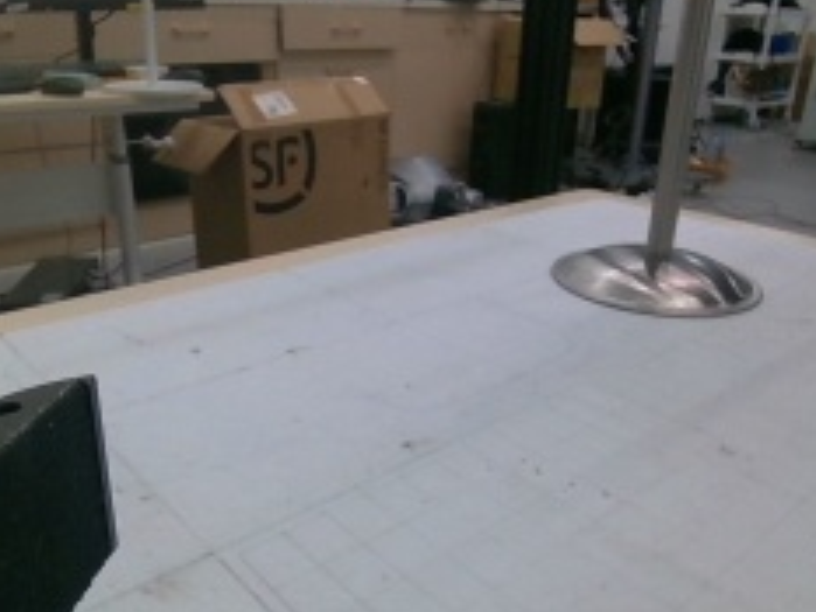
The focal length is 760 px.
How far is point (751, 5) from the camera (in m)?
4.017
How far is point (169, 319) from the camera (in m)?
0.480
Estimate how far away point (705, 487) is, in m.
0.326
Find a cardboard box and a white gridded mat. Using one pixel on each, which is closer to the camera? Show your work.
Cardboard box: pixel (292, 166), depth ≈ 187.4 cm
White gridded mat: pixel (443, 526), depth ≈ 29.6 cm
Depths: 29.6 < 187.4
Closer to the camera: white gridded mat
